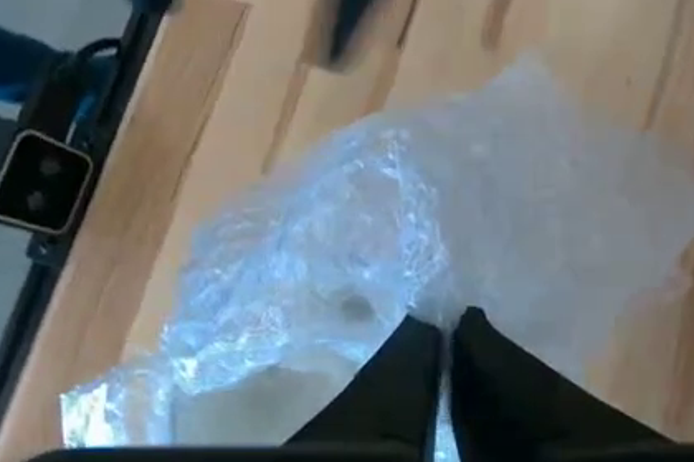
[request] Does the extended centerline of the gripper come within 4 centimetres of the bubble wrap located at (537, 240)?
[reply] no
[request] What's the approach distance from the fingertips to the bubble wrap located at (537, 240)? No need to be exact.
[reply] It's 12 centimetres.
